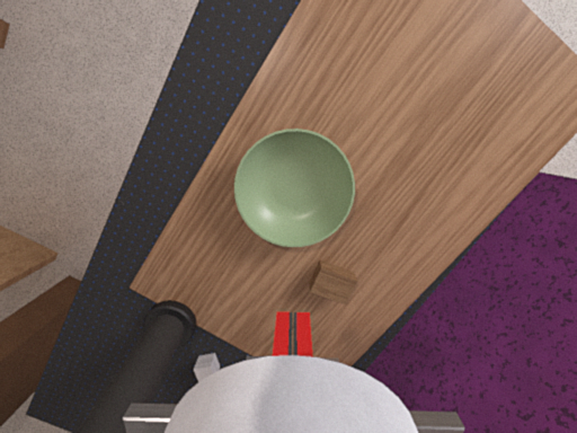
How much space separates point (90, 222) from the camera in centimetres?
137.9

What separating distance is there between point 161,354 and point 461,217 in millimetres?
514

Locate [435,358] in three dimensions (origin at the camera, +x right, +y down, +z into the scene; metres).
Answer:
(0.347, 0.333, 0.675)

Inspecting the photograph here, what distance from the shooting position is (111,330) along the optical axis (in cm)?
54.0

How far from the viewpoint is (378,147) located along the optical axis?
431mm

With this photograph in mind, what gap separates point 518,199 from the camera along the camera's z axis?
2.269 feet

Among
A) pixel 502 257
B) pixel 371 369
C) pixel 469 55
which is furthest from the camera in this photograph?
pixel 371 369

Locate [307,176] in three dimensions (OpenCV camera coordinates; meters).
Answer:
(0.029, -0.062, 0.441)

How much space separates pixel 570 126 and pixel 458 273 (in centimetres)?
42.8

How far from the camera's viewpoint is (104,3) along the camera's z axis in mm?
1106

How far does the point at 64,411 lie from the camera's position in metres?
0.602

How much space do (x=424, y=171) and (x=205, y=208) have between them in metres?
0.348

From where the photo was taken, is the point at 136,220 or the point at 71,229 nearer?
the point at 136,220

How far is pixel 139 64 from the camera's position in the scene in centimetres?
116.9

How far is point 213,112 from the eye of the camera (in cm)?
42.0

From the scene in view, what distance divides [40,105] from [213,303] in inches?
52.00
